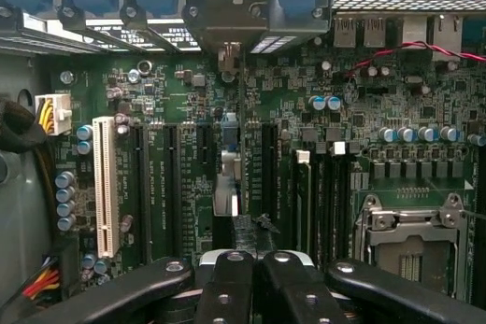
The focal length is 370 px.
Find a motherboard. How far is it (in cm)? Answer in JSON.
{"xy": [350, 158], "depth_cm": 22.9}
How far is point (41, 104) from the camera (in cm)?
20.3
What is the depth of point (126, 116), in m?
0.229
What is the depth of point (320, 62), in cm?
23.2
